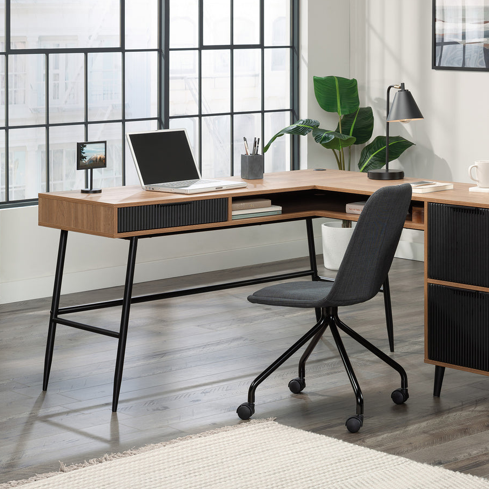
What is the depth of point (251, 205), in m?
4.41
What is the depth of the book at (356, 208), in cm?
455.5
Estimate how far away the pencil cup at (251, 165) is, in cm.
475.8
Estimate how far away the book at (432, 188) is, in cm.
424.2
